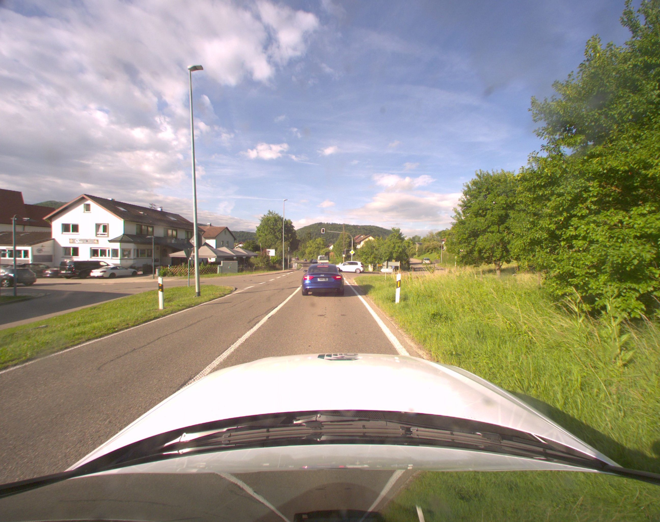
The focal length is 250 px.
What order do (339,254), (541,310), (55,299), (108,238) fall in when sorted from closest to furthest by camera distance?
(541,310)
(55,299)
(108,238)
(339,254)

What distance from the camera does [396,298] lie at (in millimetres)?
8254

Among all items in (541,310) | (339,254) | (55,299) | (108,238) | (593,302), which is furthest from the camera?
(339,254)

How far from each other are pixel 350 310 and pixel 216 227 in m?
60.6

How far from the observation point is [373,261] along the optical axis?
3571cm

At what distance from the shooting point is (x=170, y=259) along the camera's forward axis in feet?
123

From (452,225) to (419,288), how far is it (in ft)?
37.7

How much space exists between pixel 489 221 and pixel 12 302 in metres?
28.7

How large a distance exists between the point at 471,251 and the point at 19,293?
107 feet

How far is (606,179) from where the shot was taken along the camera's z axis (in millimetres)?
5211

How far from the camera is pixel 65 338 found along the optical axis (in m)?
5.09

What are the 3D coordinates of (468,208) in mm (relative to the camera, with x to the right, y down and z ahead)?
(10429, -3899, 19292)

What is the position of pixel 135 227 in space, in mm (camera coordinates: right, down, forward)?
(-26927, -4319, 33358)

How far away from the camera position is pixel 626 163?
4.12 metres

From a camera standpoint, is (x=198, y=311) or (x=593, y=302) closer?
(x=593, y=302)

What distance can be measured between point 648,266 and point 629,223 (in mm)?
1689

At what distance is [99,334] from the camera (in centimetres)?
541

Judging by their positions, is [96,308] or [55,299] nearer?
[96,308]

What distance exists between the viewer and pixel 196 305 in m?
9.01

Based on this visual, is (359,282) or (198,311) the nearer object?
(198,311)

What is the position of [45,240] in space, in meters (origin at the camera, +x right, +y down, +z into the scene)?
(-37.54, -2.41, 32.09)

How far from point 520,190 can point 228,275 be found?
1087 inches

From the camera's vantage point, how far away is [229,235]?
61.5 m
